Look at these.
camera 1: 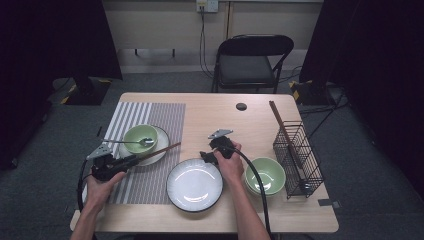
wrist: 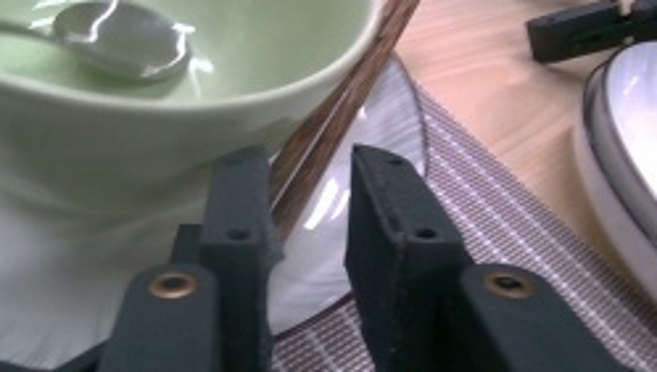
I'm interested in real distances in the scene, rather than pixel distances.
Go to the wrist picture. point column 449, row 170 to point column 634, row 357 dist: 8.2 cm.
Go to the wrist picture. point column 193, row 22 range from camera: 18.9 cm.
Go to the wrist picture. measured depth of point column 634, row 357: 19.4 cm.
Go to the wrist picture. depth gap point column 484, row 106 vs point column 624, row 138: 6.1 cm.
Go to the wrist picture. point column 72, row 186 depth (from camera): 11.1 cm.
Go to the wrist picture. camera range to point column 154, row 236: 15.5 cm.
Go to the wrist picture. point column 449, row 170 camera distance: 22.1 cm.
